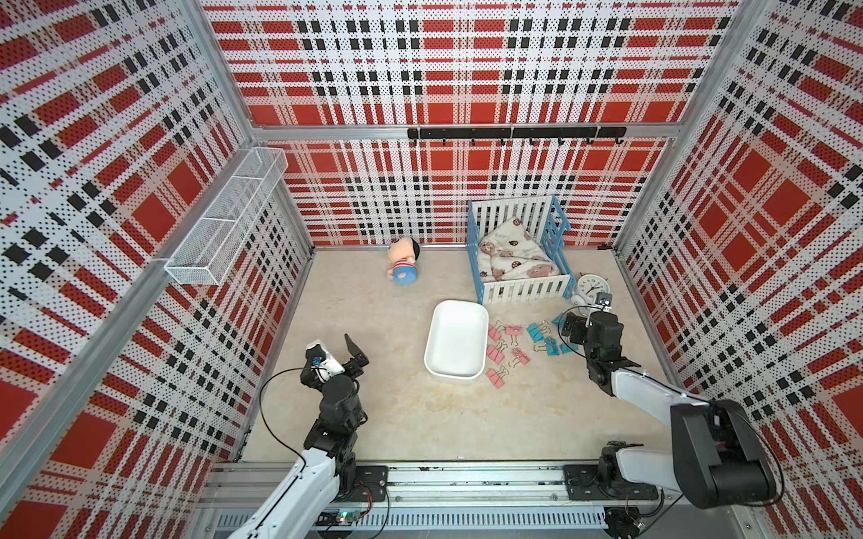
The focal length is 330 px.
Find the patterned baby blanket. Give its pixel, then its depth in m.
(508, 253), 1.192 m
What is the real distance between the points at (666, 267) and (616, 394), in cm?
58.4
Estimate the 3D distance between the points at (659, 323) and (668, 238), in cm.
27.2
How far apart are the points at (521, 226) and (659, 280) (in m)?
0.47
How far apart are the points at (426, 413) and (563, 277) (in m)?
0.57
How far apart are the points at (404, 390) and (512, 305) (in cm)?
43.4
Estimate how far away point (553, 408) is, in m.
0.86
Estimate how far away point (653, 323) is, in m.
1.08
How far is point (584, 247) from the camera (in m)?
1.27
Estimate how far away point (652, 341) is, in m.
1.00
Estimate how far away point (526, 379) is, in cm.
92.5
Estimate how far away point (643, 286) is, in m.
1.15
